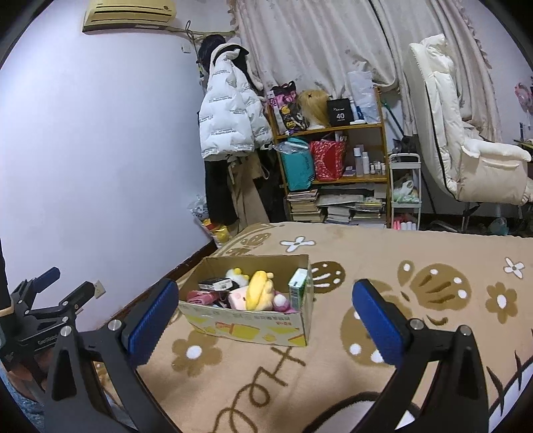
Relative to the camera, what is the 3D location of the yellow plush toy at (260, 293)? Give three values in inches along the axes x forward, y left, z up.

(12.3, 0.3, -4.6)

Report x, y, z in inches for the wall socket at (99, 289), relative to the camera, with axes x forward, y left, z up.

(34.4, 39.0, -16.0)

